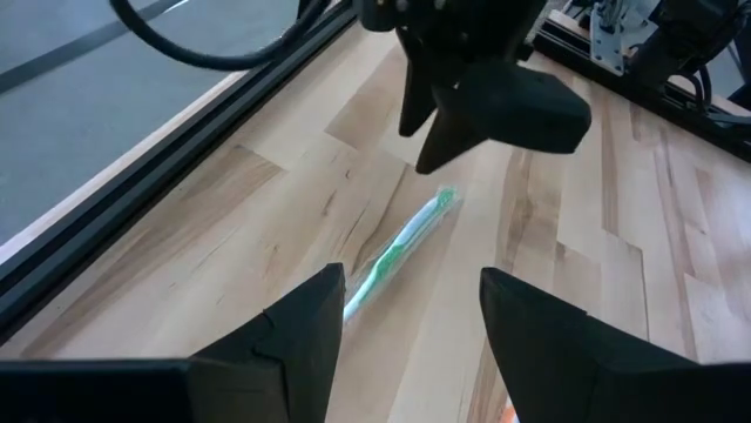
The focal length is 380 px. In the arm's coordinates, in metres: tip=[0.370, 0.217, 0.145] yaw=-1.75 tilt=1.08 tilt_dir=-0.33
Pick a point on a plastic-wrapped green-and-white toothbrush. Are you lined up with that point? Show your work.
Plastic-wrapped green-and-white toothbrush: pixel (434, 210)
Where the gripper would land if lowered vertically: (336, 401)
Offset right in the picture ≈ 0.067 m
Offset up in the picture ≈ 0.142 m
Picture right, in the arm's axes = (cos(yaw), sin(yaw)) = (cos(-1.75), sin(-1.75)) = (-0.178, -0.984)
Picture up, in the arm's axes = (-sin(yaw), cos(yaw)) = (0.984, -0.178)
Move = offset right · picture right + offset up · picture up = 0.067 · (-0.178, -0.984) + 0.142 · (0.984, -0.178) = (0.128, -0.091) m
New position = tip + move = (0.370, 0.217) + (0.128, -0.091) = (0.498, 0.126) m
Distance to move = √(0.128² + (-0.091)²) = 0.157 m
Lined up (within 0.02 m)? 0.157 ≥ 0.02, so no
